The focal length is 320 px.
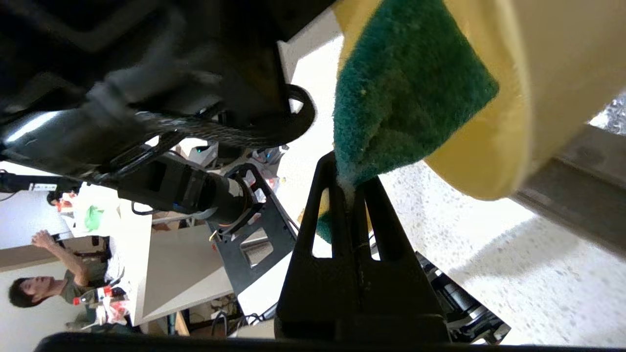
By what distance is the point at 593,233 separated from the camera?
0.749 feet

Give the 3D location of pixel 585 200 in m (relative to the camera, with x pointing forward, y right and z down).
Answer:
(0.294, 0.260, 0.021)

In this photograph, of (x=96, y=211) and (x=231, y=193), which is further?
(x=96, y=211)

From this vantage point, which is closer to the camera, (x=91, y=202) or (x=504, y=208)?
(x=504, y=208)

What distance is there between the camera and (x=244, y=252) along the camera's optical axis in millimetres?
566

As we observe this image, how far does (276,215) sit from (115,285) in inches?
53.49

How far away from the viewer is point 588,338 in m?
0.230

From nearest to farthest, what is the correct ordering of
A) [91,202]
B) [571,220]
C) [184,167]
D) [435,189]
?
[571,220], [435,189], [184,167], [91,202]

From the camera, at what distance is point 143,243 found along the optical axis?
4.158 ft

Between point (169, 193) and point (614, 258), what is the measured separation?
46.3cm

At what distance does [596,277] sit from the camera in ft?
0.733

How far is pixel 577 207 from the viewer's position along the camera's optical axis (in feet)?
0.894

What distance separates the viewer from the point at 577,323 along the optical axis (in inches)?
9.18

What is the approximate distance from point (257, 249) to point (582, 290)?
44.1cm

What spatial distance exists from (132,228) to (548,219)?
1490 mm

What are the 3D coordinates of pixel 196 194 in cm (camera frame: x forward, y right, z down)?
(47.9, -17.7, 2.5)

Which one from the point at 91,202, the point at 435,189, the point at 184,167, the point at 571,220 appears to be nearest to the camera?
the point at 571,220

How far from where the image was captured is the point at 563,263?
9.33 inches

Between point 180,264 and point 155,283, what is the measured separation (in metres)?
0.171

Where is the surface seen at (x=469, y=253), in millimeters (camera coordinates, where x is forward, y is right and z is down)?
(288, 146, 69)

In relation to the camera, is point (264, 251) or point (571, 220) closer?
point (571, 220)

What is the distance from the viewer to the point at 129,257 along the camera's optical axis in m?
1.413
